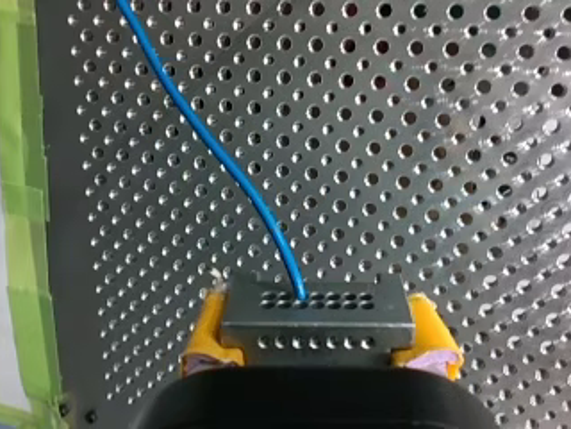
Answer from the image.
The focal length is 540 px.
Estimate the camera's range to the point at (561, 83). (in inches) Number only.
11.3
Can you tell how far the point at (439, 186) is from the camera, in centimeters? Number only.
32.5
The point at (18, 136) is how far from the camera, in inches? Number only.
16.0
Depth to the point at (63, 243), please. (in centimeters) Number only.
42.0
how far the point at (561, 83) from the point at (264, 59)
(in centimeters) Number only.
17.2
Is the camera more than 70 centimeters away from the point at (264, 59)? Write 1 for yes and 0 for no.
0
